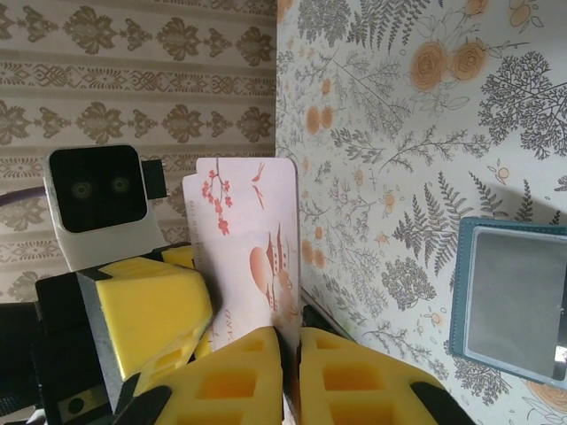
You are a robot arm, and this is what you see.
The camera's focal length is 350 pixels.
Judging by eye, the surface at (18, 266) is 22.9 inches from the camera.
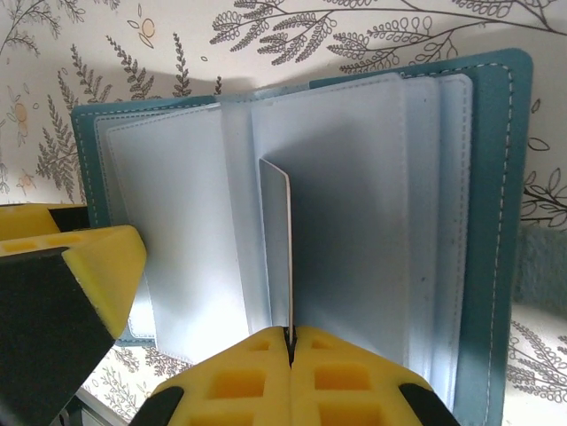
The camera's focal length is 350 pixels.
Judging by eye, the surface at (403, 370) is 2.6 inches from the camera.
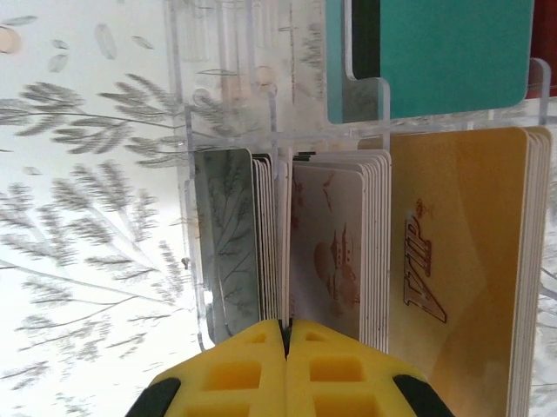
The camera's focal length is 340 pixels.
Judging by eye, the surface at (49, 49) is 5.0 inches from the camera.
